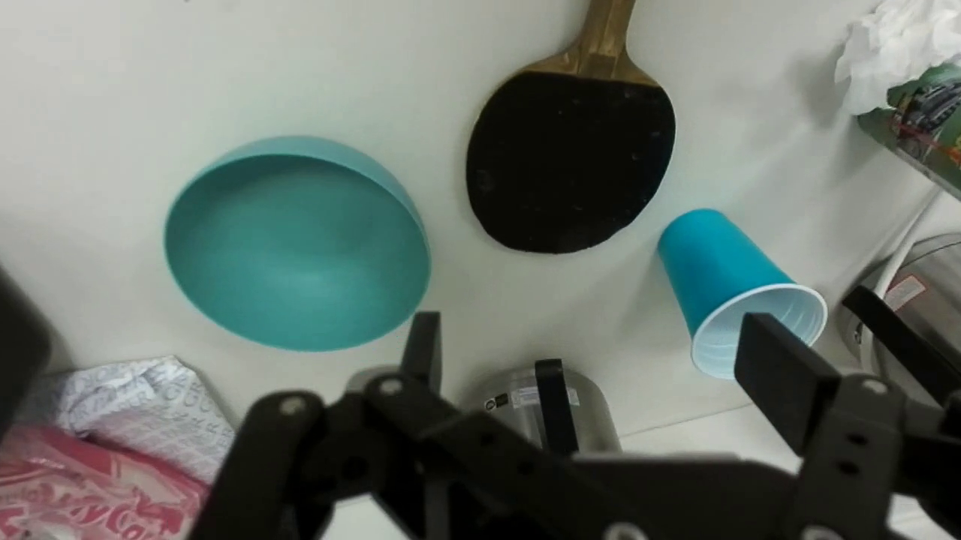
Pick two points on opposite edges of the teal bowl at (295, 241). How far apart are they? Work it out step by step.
True span: about 16.7 cm
Edge pixels: (164, 243), (426, 243)
Apparent span = 426 - 164 = 262 px
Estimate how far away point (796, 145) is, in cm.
41.8
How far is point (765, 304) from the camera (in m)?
0.41
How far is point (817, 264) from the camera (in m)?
0.50
